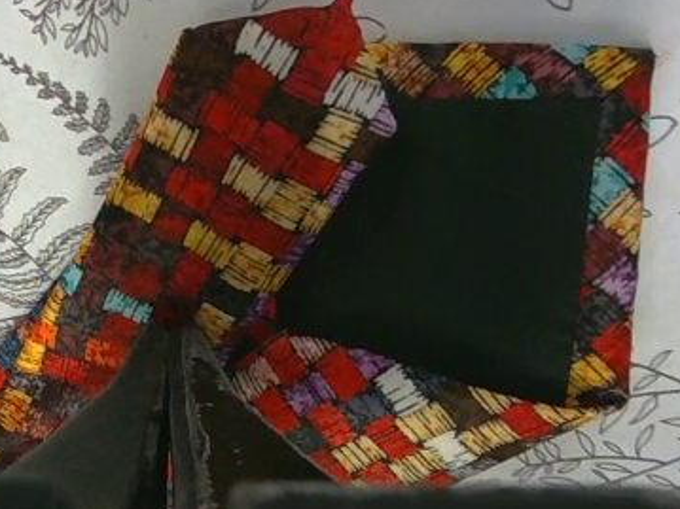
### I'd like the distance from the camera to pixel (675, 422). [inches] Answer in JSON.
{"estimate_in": 5.7}

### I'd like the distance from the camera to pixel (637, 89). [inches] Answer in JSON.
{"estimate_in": 5.1}

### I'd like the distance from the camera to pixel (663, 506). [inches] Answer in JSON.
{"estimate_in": 1.4}

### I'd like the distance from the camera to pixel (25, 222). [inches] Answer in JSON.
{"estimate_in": 5.9}

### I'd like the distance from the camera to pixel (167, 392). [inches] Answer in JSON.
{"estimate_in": 4.2}

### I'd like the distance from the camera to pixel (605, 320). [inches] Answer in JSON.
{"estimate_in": 5.5}

